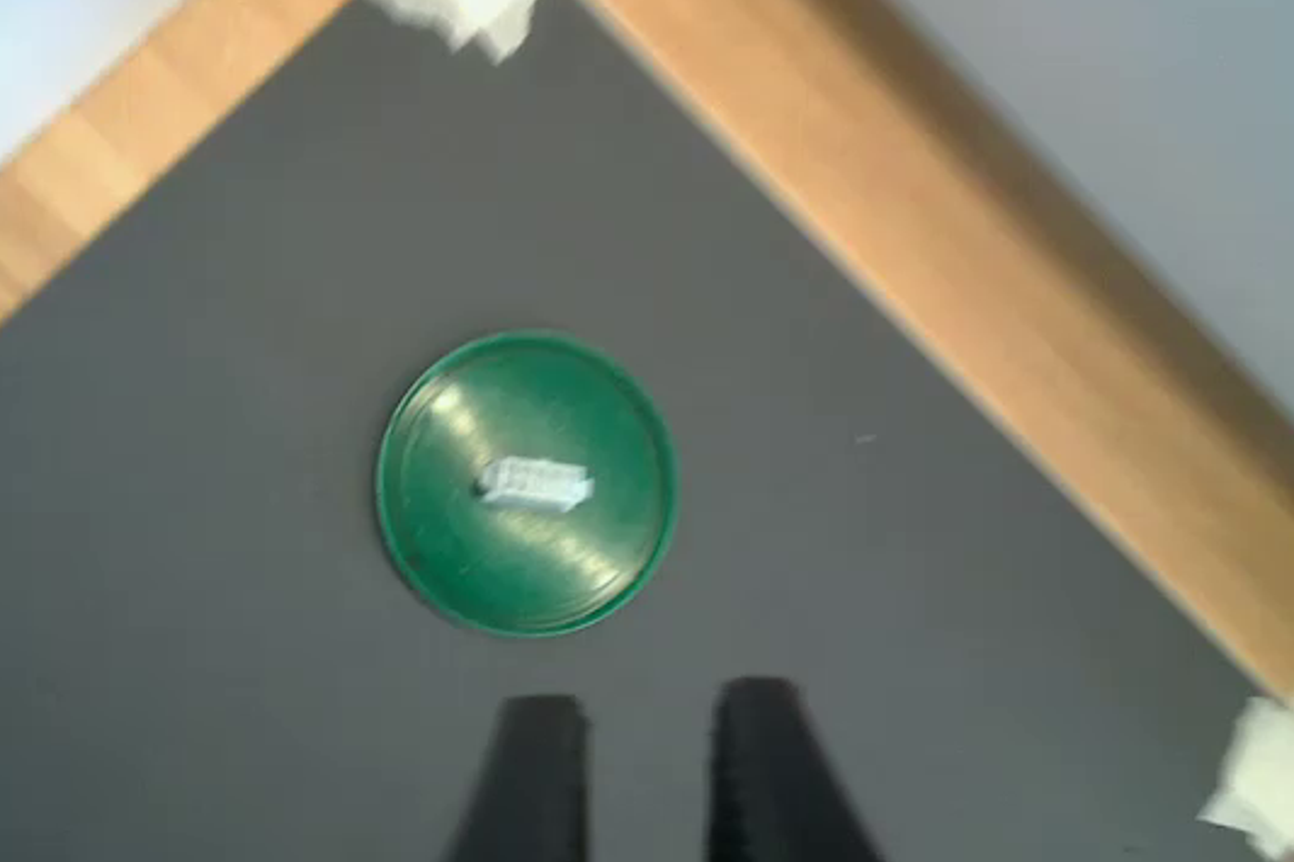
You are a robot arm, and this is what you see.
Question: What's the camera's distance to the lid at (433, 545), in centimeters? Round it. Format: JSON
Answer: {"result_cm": 40}

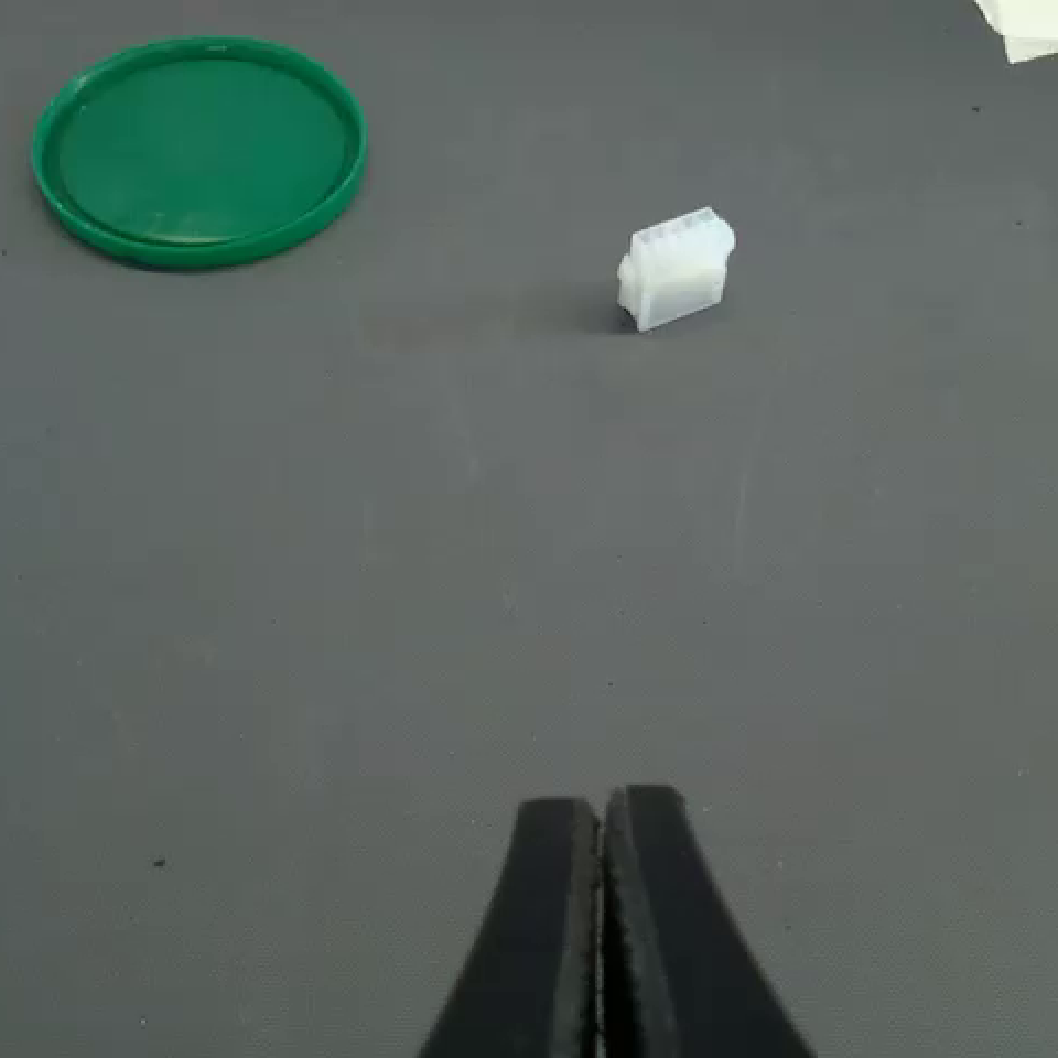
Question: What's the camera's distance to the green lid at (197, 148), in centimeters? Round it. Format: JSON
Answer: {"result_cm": 37}

